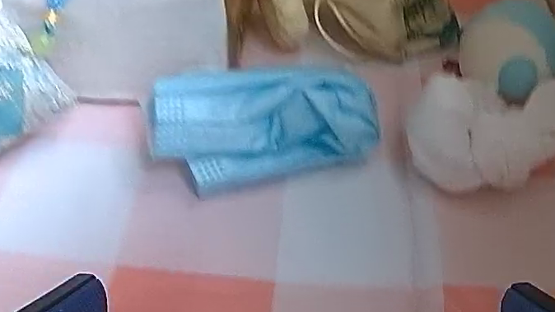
- Before I go further, how long is the face mask at pixel <251, 125>?
a) 83 millimetres
b) 138 millimetres
- a
- Do you know how wide the face mask at pixel <251, 125> is?
a) 40 millimetres
b) 27 millimetres
- a
- Where along the depth axis is the face mask at pixel <251, 125>, counting from the camera?
a) 439 millimetres
b) 113 millimetres
c) 222 millimetres
- c
